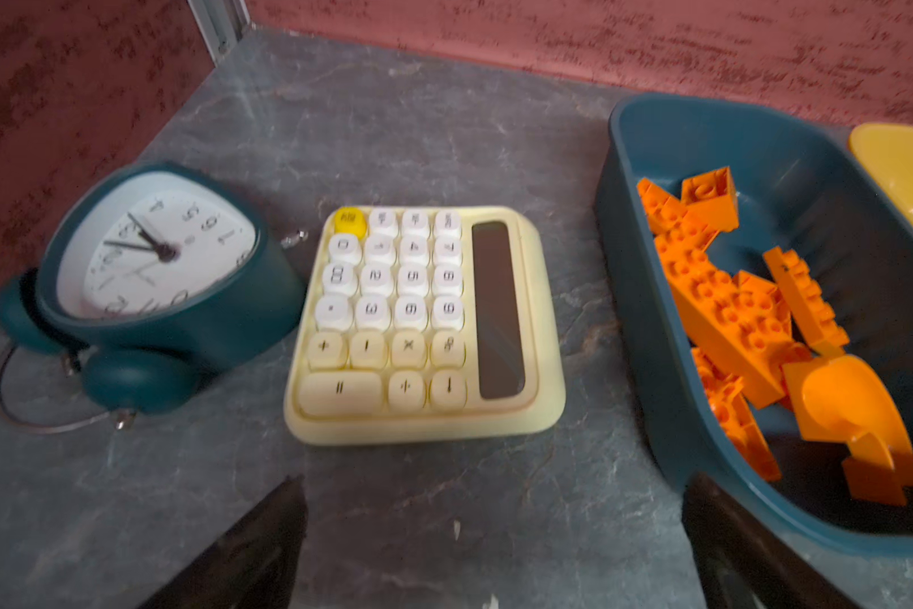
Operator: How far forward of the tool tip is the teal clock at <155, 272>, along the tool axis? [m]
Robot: That'd be 0.08 metres.
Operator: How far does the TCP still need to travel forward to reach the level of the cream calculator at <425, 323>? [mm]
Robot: Looks like 95 millimetres.
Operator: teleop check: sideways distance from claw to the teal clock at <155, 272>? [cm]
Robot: Something like 14 centimetres left.
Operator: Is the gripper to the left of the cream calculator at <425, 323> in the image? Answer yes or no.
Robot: no
